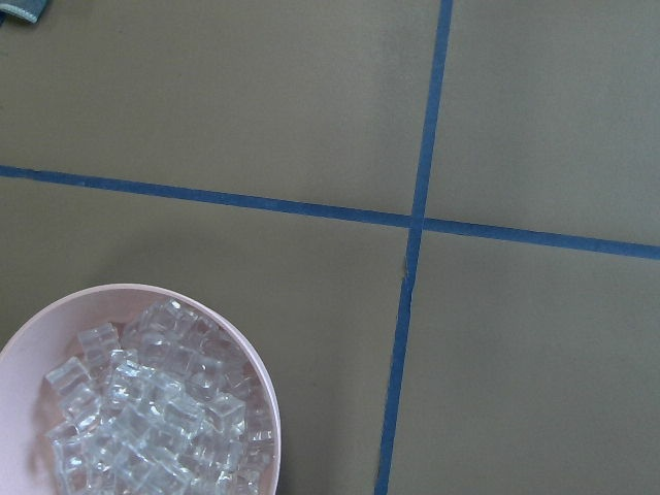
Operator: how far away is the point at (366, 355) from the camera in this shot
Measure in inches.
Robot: Approx. 15.0 in.
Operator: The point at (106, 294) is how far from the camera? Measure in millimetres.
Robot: Approx. 314 mm.
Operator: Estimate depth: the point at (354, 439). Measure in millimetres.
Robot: Approx. 376 mm.
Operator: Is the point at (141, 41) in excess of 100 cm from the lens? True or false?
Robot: False.
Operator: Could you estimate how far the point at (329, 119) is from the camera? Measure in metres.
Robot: Approx. 0.402 m.
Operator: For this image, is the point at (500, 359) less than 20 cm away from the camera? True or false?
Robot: False.
